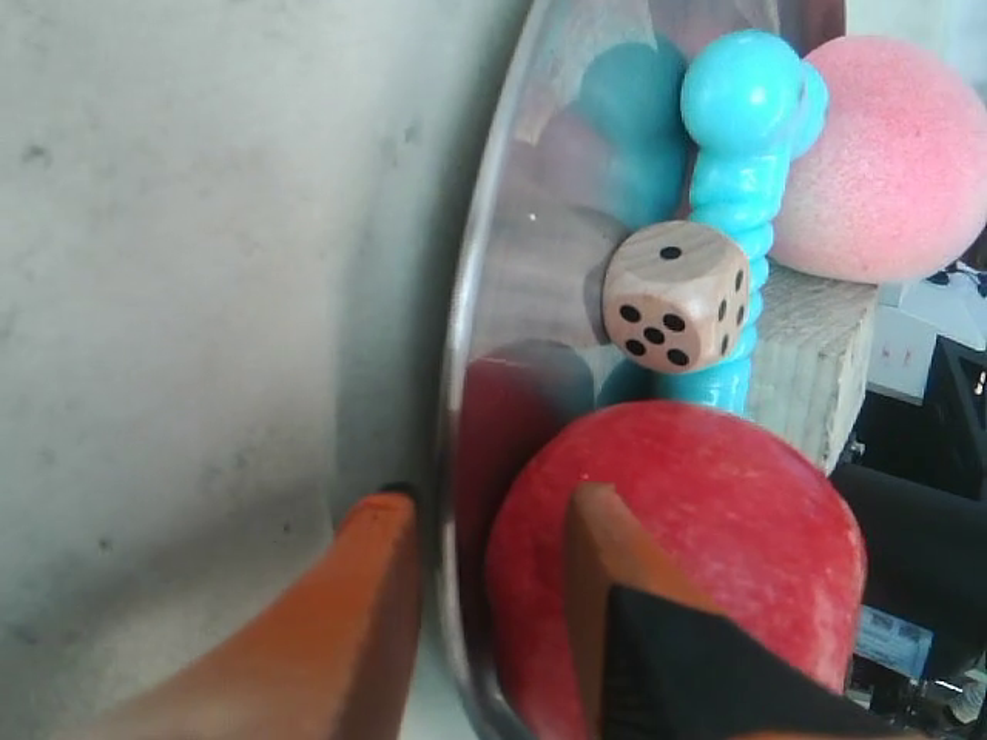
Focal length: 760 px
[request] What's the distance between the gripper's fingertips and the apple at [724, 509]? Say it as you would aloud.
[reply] Five centimetres.
